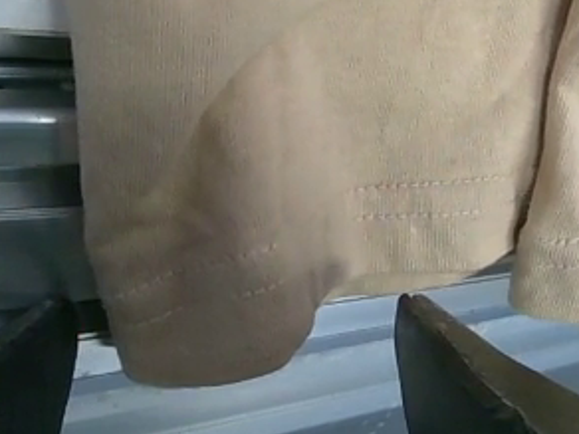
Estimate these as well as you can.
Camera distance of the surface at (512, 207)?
About 7.1 inches
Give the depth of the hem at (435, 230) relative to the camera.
About 6.9 inches
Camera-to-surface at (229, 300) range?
About 5.6 inches
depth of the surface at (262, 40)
About 5.2 inches
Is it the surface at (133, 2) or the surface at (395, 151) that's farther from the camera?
The surface at (395, 151)
